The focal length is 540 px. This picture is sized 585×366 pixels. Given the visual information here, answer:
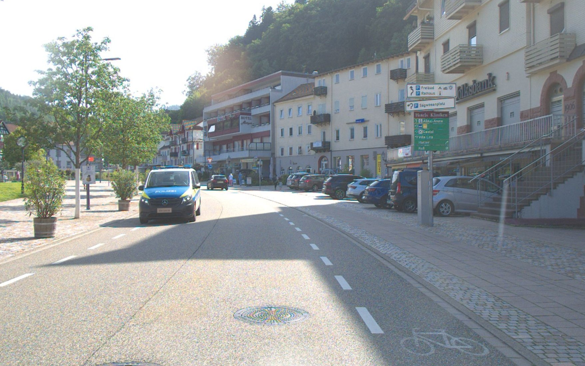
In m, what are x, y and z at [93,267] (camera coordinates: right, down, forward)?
(-3.49, 1.42, 9.54)

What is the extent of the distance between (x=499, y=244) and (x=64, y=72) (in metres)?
16.9

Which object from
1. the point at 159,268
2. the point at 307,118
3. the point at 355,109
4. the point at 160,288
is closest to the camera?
the point at 160,288

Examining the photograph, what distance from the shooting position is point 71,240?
14521mm

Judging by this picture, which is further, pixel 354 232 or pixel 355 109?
pixel 355 109

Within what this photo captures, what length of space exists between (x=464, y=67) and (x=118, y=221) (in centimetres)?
2155

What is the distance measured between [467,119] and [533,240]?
71.3 ft

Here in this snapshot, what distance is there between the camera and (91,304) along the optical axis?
22.0ft

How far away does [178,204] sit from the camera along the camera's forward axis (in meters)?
19.0

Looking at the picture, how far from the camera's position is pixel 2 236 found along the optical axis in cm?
1517

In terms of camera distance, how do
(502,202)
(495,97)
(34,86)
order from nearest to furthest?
(502,202)
(34,86)
(495,97)

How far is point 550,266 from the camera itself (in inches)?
368

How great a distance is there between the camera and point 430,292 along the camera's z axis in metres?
7.49

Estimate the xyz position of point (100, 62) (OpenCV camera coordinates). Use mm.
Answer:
(-7701, -4600, 21667)

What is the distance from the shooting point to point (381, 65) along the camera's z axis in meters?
66.0

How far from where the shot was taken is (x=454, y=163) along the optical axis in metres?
29.0

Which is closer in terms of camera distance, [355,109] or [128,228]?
[128,228]

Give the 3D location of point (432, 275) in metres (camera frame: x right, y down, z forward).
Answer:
(2.27, 1.42, 8.67)

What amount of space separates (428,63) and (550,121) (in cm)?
1648

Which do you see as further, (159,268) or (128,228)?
(128,228)

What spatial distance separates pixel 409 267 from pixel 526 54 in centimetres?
1934

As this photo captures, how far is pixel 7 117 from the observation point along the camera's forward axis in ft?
67.4

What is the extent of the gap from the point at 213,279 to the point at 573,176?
1405cm
